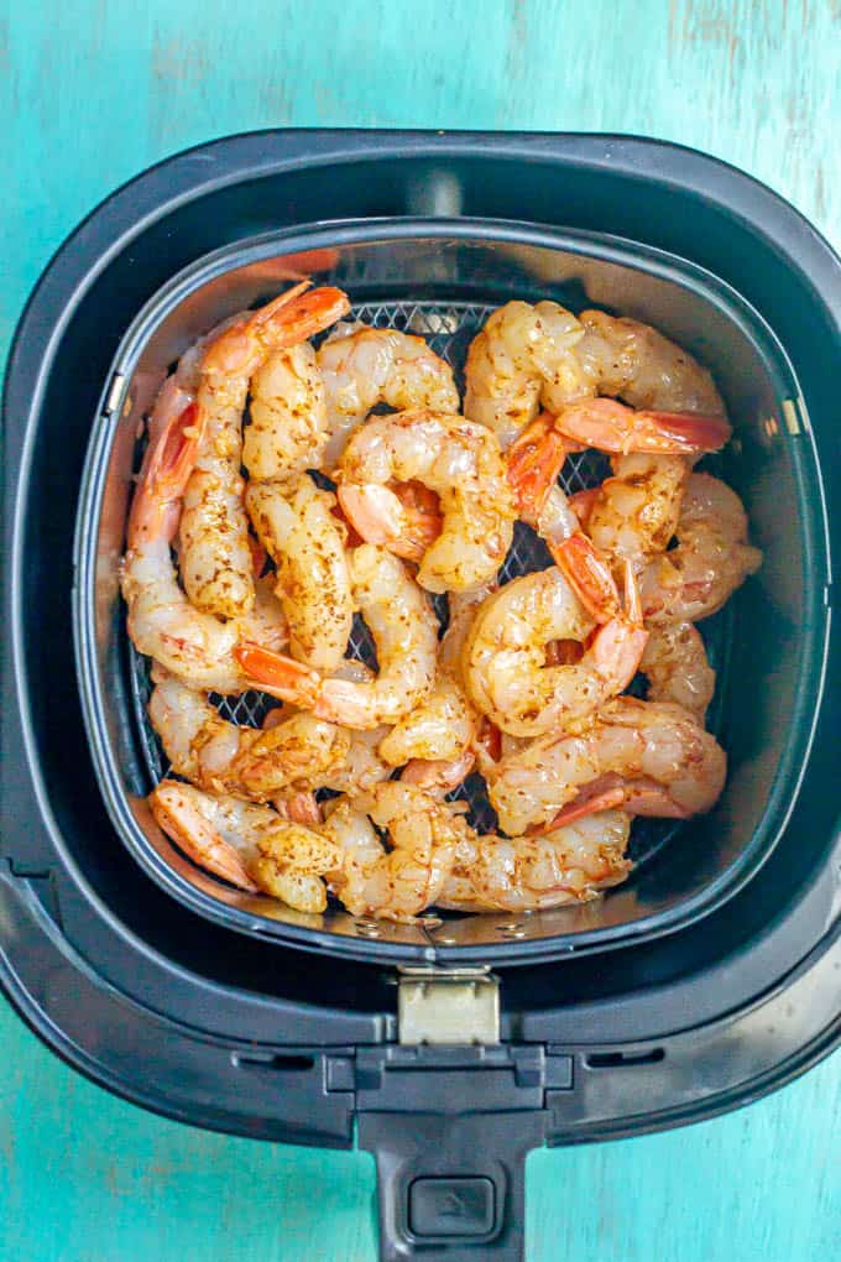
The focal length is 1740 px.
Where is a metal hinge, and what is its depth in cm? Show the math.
Position in the image: (448, 1006)
Edge pixels: (397, 1004), (499, 1007)
Span in the image = sqrt((499 - 397)**2 + (1007 - 1004)**2) = 102 px
Actual span ~ 2.7 cm
Depth = focal length * actual span / span in the image = 1740 * 2.7 / 102 = 46.1 cm
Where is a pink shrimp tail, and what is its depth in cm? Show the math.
Position in the image: (641, 428)
Edge pixels: (557, 421), (729, 437)
Span in the image = sqrt((729 - 557)**2 + (437 - 421)**2) = 173 px
Actual span ~ 5.2 cm
Depth = focal length * actual span / span in the image = 1740 * 5.2 / 173 = 52.3 cm
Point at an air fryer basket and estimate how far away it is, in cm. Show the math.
Position in the image: (449, 316)
Edge pixels: (141, 316), (797, 775)
Span in the image = sqrt((797 - 141)**2 + (775 - 316)**2) = 801 px
Actual span ~ 23.4 cm
Depth = focal length * actual span / span in the image = 1740 * 23.4 / 801 = 50.8 cm
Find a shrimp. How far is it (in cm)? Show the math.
Position in the image: (223, 447)
Edge pixels: (196, 606), (297, 286)
Span in the image = sqrt((297 - 196)**2 + (606 - 286)**2) = 336 px
Actual span ~ 9.9 cm
Depth = focal length * actual span / span in the image = 1740 * 9.9 / 336 = 51.3 cm
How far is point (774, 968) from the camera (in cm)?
47.6
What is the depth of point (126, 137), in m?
0.54
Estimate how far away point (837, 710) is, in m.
0.49
